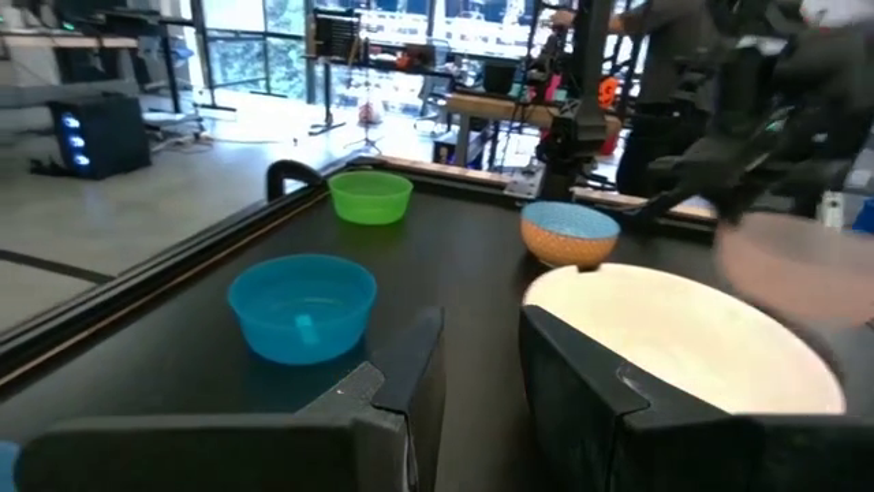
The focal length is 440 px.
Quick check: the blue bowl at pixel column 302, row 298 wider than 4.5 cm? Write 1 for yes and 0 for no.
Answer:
1
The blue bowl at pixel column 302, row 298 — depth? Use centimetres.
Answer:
roughly 41.8 cm
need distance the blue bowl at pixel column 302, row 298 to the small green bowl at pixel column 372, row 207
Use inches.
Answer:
roughly 8.2 in
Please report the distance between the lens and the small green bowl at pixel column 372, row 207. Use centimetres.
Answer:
roughly 59.3 cm
